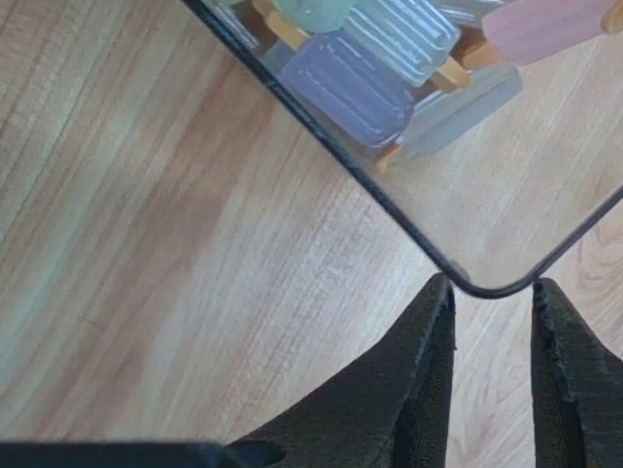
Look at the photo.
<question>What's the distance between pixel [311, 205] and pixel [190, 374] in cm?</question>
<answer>4.5 centimeters</answer>
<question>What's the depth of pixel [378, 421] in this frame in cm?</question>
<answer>8.6 centimeters</answer>
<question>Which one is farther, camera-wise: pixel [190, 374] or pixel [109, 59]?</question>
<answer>Pixel [190, 374]</answer>
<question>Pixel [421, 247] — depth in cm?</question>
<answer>19.0 centimeters</answer>
